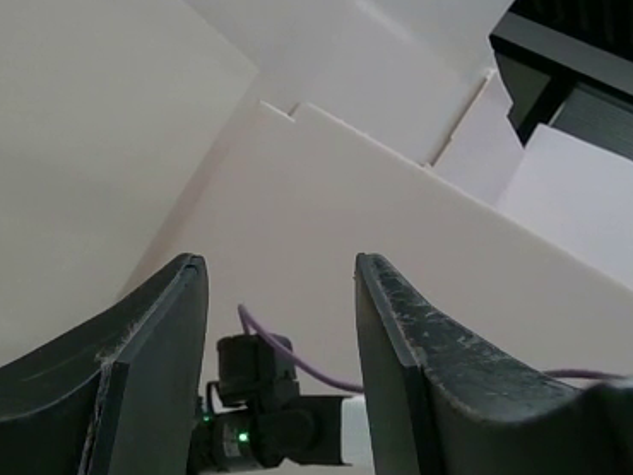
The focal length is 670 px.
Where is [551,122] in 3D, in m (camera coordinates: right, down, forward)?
(1.459, -0.719, 4.130)

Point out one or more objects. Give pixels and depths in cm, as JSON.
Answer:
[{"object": "wall panels", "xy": [9, 28], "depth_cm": 68.5}]

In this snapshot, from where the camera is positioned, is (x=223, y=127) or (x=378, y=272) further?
(x=223, y=127)

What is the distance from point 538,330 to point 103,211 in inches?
23.38

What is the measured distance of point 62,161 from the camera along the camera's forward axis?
0.831 meters

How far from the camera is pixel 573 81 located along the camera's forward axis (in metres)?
4.132

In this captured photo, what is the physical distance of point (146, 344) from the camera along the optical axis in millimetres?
94

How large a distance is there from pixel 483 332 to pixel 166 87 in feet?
1.720

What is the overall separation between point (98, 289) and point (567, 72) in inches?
151.37

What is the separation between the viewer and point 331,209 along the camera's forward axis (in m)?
0.955

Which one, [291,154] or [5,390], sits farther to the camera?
[291,154]

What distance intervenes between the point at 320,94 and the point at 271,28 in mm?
226

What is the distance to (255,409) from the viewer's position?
60.1cm

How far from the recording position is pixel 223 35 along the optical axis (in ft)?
3.061

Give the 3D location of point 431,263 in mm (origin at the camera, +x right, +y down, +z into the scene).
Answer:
(150, 33, 882)

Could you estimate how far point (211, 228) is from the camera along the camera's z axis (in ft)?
3.369

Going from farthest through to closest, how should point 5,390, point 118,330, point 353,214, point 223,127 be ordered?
point 223,127 > point 353,214 > point 118,330 > point 5,390

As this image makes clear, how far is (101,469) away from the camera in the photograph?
7.4 centimetres
